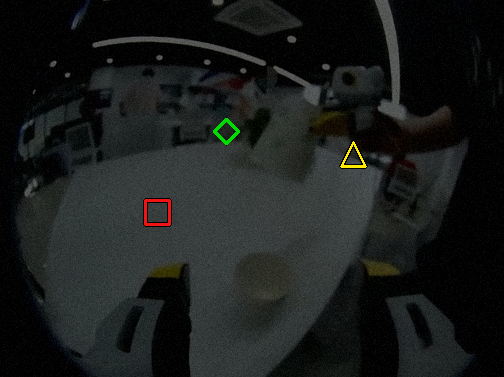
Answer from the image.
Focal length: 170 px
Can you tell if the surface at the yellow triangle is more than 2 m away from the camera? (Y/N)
Y.
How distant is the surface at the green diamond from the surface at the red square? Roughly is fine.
2.4 m.
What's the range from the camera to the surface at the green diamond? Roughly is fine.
2.5 m.
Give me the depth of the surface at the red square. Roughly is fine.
0.4 m.
